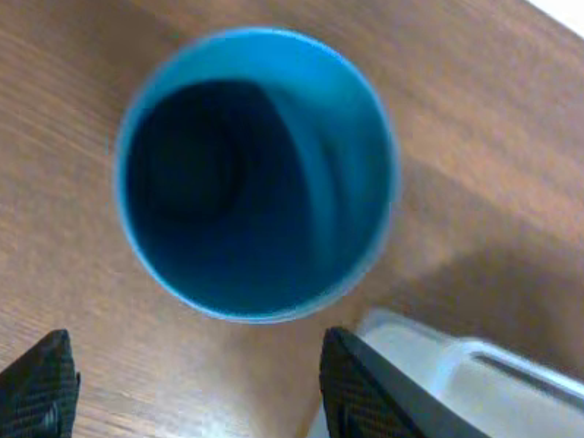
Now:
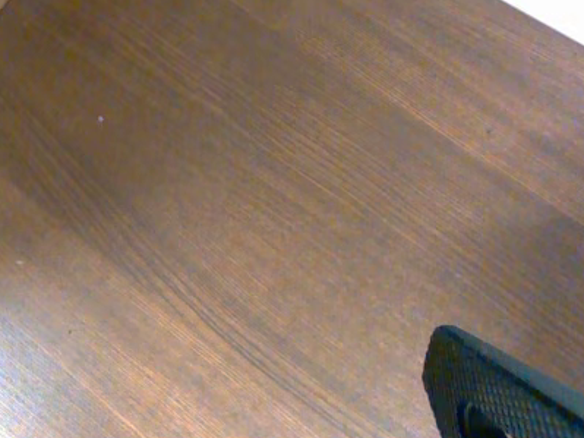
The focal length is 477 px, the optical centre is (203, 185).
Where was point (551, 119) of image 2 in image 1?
out of view
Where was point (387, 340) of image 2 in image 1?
[103, 305]
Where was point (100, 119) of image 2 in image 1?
out of view
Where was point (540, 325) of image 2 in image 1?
hidden
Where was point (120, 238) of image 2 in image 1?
out of view
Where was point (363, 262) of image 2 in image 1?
[55, 211]
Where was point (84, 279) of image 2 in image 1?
out of view
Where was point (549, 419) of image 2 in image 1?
on the gripper
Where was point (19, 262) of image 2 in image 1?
out of view
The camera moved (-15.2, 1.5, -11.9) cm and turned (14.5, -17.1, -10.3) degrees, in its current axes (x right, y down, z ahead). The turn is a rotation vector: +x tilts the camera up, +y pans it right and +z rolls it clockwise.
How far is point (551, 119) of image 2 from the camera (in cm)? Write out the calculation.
Match in image 1: out of view, so can't triangulate
Depth by eye: about 42.8 cm
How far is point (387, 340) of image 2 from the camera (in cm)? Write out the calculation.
Match in image 1: (103, 305)
Lens distortion: small
Corrected for the turn = (103, 305) rotated by (-14.5, 17.1, 10.3) degrees = (211, 431)
Shift in x = 211 - 387 = -176 px
Pixels from centre = 211 - 203 = 8 px
Depth = (focal length * move right - pixels from centre * move ahead) / shift = (477 * (-15.2) - 8 * (-11.9)) / (-176) = (-7250.4 - (-95.2)) / (-176) = -7155.2 / (-176) = 40.7 cm
